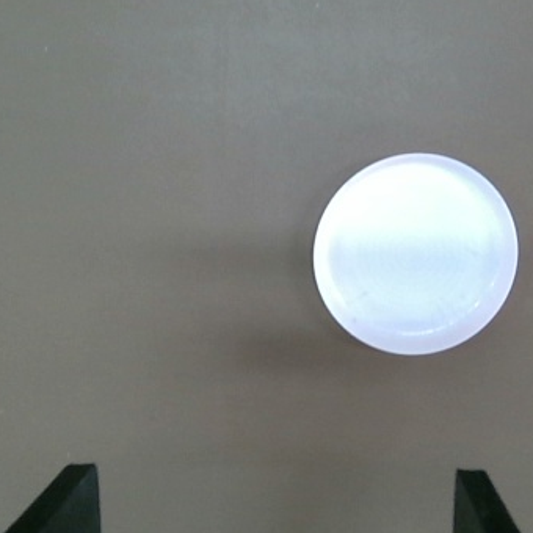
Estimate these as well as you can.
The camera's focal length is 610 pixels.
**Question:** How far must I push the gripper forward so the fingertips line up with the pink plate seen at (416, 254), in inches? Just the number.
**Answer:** 15.9

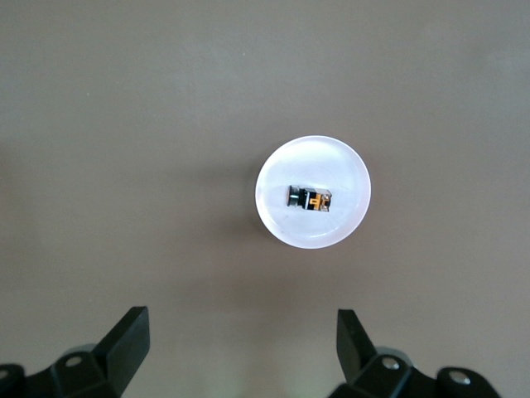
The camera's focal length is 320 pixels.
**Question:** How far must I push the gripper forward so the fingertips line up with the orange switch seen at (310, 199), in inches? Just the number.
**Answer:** 13.2

